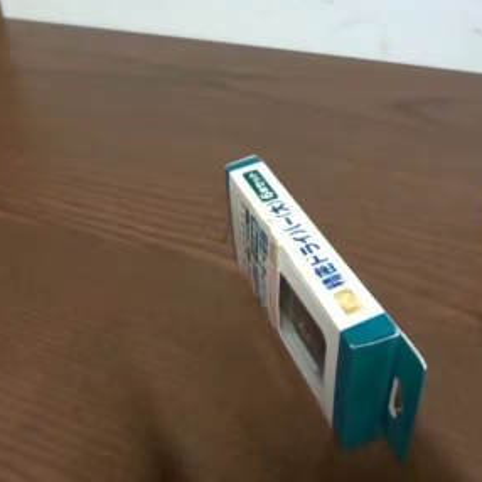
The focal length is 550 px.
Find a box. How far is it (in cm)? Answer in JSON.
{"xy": [358, 361], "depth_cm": 20.8}
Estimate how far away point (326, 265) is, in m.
0.24
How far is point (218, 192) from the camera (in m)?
0.41
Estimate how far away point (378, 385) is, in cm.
21.8
